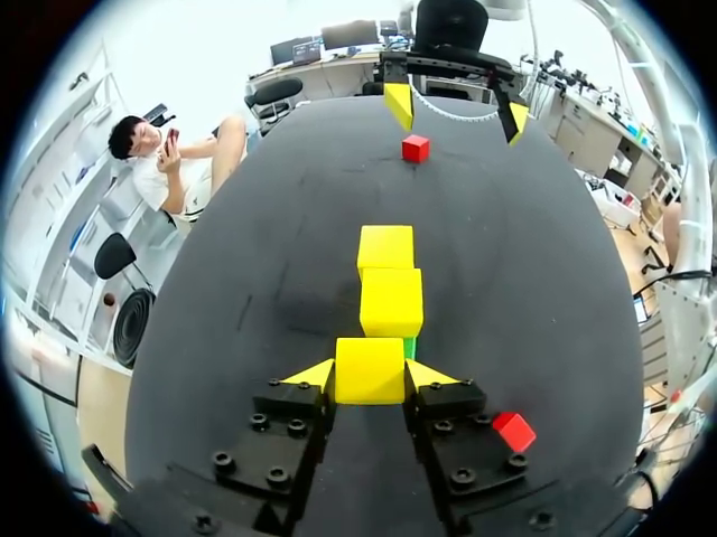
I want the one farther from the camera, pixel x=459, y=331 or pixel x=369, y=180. pixel x=369, y=180
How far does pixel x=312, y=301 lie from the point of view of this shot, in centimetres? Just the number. 22.0
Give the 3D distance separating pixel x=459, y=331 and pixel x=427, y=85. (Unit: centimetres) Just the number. 277.5
